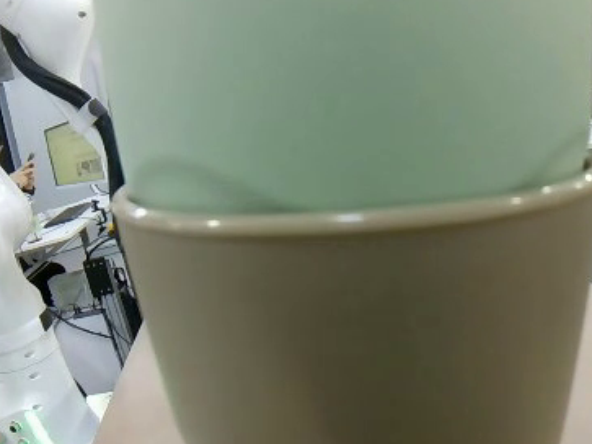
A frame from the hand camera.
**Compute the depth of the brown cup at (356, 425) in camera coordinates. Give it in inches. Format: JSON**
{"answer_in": 2.8}

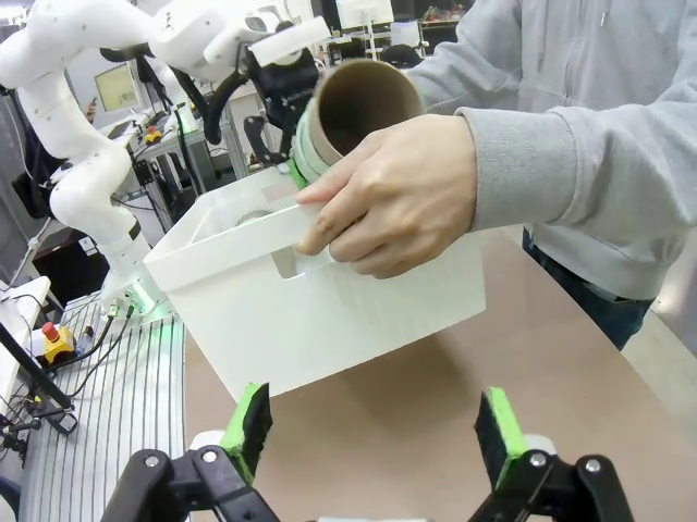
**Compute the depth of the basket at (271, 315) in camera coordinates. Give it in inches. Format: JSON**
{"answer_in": 13.1}

